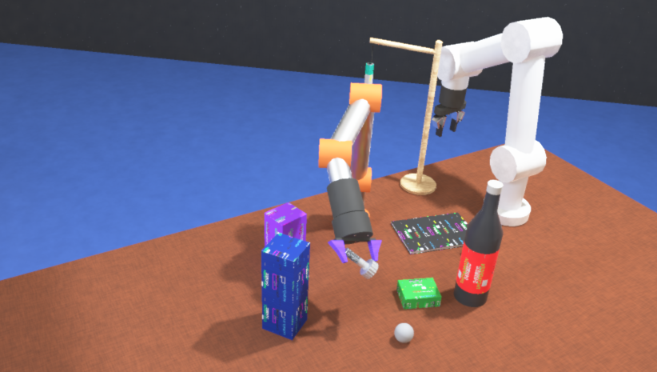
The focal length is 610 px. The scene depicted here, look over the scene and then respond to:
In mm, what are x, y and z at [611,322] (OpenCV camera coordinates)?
(623, 302, 1334)

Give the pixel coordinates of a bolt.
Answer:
[366,266]

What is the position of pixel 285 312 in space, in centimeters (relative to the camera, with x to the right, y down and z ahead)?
(-8.6, 25.3, 121.4)

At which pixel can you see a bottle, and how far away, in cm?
[480,251], 127.6 cm

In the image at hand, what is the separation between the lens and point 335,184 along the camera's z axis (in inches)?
49.05

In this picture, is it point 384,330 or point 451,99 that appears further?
point 451,99

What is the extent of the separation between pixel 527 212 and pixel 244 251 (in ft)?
2.49

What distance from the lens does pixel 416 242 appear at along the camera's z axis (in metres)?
1.54

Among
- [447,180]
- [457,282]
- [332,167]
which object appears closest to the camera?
[332,167]

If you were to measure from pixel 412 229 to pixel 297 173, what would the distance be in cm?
146.8

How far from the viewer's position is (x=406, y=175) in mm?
1809

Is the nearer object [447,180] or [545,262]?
[545,262]

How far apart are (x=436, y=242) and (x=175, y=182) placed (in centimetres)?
166.7

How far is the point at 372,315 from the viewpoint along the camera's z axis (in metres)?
1.32

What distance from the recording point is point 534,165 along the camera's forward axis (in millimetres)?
1561

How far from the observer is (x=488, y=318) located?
1329 millimetres

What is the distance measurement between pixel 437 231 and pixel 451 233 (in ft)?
0.12

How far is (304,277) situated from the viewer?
1210mm

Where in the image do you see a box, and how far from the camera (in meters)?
[418, 293], 1.342 meters

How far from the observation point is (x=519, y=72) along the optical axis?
1.47 meters
